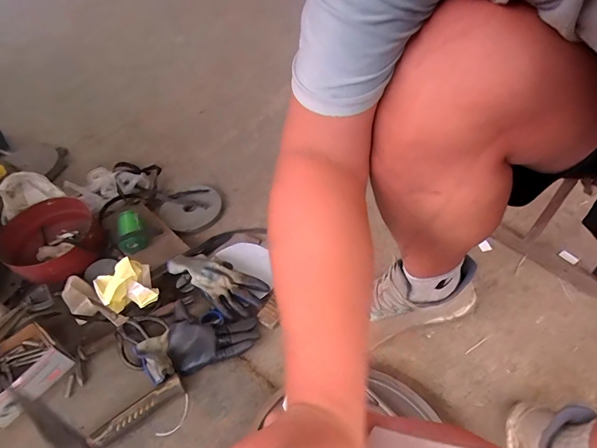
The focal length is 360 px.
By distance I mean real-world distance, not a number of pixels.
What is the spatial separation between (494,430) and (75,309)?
80.9 cm

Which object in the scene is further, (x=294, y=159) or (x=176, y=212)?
(x=176, y=212)

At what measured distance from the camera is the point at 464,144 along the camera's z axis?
0.285m

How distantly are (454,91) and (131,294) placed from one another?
709 mm

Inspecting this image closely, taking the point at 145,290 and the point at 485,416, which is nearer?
the point at 485,416

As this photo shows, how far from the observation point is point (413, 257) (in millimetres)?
519

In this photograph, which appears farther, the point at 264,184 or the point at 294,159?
the point at 264,184

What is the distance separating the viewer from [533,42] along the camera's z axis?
23.3 centimetres

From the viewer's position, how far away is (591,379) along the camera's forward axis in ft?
2.033

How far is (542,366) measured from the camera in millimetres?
634

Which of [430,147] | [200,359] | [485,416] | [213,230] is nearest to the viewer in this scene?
[430,147]

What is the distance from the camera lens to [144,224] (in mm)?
844

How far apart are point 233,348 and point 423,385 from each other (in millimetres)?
344

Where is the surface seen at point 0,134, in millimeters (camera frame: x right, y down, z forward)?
(-1145, -343, 1383)

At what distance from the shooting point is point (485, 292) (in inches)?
29.09

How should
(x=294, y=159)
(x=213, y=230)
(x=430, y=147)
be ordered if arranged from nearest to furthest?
1. (x=430, y=147)
2. (x=294, y=159)
3. (x=213, y=230)

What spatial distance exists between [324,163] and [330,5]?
0.119 metres

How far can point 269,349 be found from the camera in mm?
696

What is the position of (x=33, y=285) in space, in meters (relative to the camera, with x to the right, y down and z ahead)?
(-0.644, 0.150, 0.873)

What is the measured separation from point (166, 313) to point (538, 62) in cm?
73.6

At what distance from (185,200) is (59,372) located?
488 mm

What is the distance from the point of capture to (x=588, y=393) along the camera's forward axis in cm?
60.7

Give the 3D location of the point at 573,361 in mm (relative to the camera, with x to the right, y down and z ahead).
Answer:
(479, 239, 639)
